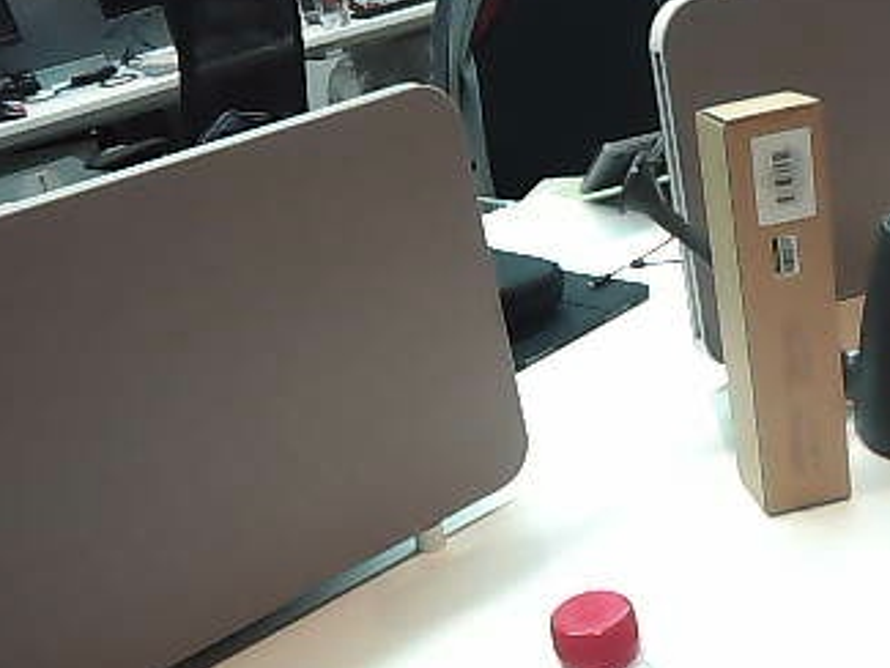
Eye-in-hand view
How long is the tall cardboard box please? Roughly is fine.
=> Approx. 296 mm
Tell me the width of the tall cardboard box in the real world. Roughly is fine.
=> Approx. 79 mm
